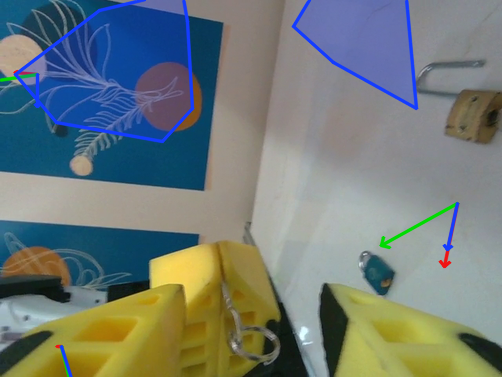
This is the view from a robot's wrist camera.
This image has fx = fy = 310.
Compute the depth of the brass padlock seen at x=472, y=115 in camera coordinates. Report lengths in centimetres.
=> 18.1
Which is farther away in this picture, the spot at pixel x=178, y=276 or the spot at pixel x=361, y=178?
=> spot at pixel x=361, y=178
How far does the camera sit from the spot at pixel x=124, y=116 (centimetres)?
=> 73.7
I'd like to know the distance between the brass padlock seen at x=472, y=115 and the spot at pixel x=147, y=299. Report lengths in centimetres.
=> 20.1
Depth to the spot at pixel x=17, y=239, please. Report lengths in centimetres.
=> 77.7
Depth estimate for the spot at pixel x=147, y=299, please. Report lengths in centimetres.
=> 8.0
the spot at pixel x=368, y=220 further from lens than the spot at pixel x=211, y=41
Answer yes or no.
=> no
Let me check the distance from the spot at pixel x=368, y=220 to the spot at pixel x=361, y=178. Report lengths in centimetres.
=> 4.5
